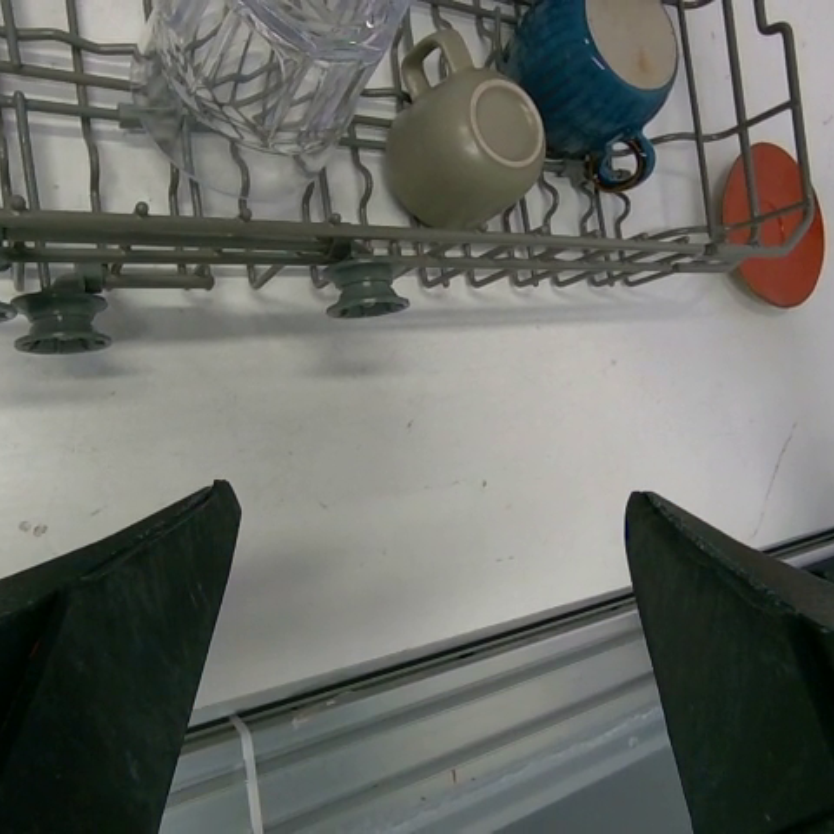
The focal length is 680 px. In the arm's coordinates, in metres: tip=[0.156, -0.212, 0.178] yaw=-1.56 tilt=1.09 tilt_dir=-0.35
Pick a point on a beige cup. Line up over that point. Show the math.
Beige cup: at (464, 148)
Going straight down, the gripper lands at: (220, 490)
Error right in the image ~ 0.079 m
Error up in the image ~ 0.147 m
Image right, in the arm's axes = (cos(yaw), sin(yaw)) = (cos(-1.56), sin(-1.56)) = (0.011, -1.000)
Image up, in the arm's axes = (-sin(yaw), cos(yaw)) = (1.000, 0.011)
Move = error right * image right + error up * image up = 0.079 * (0.011, -1.000) + 0.147 * (1.000, 0.011) = (0.148, -0.077) m
Goal = tip + move = (0.156, -0.212) + (0.148, -0.077) = (0.304, -0.289) m
Length of the move = sqrt(0.148**2 + (-0.077)**2) = 0.167 m
Lined up already (within 0.02 m)? 0.167 >= 0.02, so no
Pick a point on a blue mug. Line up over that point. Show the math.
Blue mug: at (595, 61)
Going straight down, the gripper lands at: (220, 490)
Error right in the image ~ 0.144 m
Error up in the image ~ 0.205 m
Image right, in the arm's axes = (cos(yaw), sin(yaw)) = (cos(-1.56), sin(-1.56)) = (0.011, -1.000)
Image up, in the arm's axes = (-sin(yaw), cos(yaw)) = (1.000, 0.011)
Move = error right * image right + error up * image up = 0.144 * (0.011, -1.000) + 0.205 * (1.000, 0.011) = (0.207, -0.142) m
Goal = tip + move = (0.156, -0.212) + (0.207, -0.142) = (0.363, -0.354) m
Length of the move = sqrt(0.207**2 + (-0.142)**2) = 0.251 m
Lined up already (within 0.02 m)? 0.251 >= 0.02, so no
